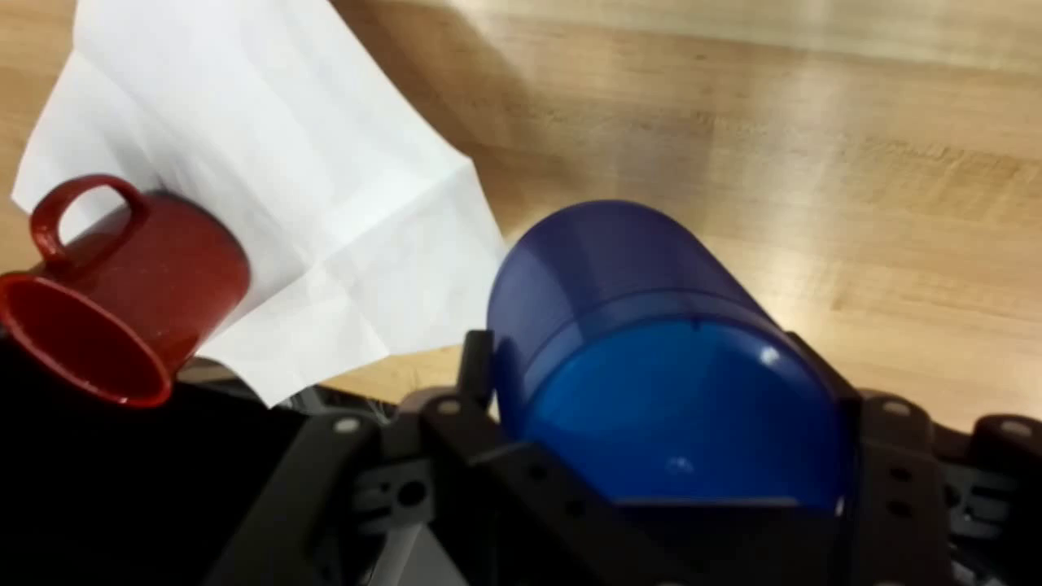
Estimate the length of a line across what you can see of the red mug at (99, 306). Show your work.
Actual size ~ 10.4 cm
Opposite edges: (52, 371), (179, 197)
Size in pixels = sqrt((179 - 52)**2 + (371 - 197)**2) = 215 px
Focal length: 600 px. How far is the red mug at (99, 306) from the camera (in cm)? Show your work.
Depth = focal length * actual size / size in pixels = 600 * 10.4 / 215 = 29.0 cm
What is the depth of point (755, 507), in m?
0.094
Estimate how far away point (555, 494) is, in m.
0.087
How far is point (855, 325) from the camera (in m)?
0.258
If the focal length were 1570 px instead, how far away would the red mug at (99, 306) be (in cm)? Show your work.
Depth = focal length * actual size / size in pixels = 1570 * 10.4 / 215 = 75.9 cm
